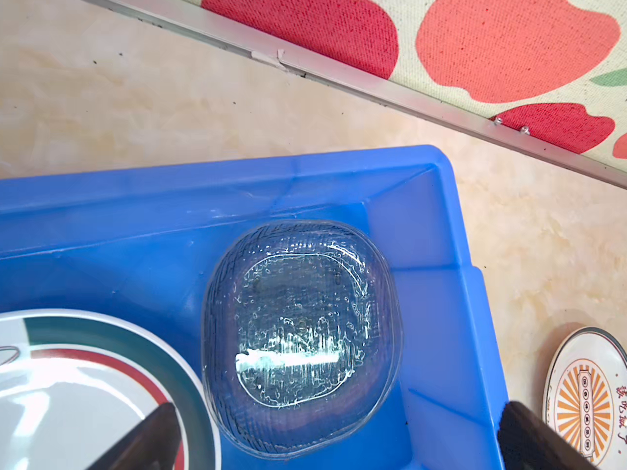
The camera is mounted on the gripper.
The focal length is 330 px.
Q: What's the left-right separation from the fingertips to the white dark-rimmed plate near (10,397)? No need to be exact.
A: left 0.17 m
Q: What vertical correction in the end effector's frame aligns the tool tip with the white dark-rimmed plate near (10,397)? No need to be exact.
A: down 0.06 m
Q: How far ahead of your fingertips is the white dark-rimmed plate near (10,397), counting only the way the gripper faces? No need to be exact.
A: 0.06 m
